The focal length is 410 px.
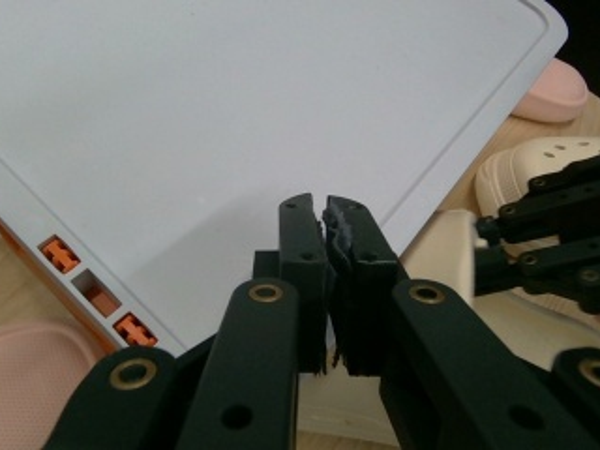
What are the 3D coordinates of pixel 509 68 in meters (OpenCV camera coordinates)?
(0.089, -0.067, 0.177)

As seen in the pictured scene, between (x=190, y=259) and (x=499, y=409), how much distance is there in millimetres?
76

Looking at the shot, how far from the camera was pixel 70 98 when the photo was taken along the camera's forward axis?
0.115 meters

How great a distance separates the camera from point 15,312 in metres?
0.235

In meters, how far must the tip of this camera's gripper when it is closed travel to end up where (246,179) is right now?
0.026

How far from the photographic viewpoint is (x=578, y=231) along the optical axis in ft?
0.668

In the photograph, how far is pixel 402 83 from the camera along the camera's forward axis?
15.6 cm

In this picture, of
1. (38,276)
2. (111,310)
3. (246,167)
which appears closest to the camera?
(111,310)

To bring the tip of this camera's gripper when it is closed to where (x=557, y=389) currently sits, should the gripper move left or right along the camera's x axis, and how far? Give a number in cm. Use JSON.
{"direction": "right", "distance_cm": 3.1}

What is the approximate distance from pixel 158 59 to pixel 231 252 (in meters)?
0.072

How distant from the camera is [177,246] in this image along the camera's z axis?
10.3 cm

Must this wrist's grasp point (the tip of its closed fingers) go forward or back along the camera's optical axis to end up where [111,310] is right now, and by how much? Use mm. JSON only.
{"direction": "back", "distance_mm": 19}

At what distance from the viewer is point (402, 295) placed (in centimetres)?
7.0

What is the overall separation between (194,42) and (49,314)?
19.4 cm

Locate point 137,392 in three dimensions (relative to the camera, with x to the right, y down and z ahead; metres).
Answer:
(-0.021, 0.022, 0.052)

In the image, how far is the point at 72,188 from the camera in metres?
0.102

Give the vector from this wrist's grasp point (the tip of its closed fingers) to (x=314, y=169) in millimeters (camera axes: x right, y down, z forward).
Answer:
(0, -19, 15)

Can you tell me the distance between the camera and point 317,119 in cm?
13.7

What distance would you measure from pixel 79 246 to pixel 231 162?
0.048m

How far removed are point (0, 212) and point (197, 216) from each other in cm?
4.6

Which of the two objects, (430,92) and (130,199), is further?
(430,92)

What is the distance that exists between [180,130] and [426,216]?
0.260ft

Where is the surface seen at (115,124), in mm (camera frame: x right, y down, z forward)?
(-54, -29, 115)

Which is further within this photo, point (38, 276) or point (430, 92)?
point (38, 276)

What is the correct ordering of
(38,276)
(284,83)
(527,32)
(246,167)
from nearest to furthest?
(246,167)
(284,83)
(527,32)
(38,276)

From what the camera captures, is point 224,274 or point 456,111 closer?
point 224,274

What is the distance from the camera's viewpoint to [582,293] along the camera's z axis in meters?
0.164
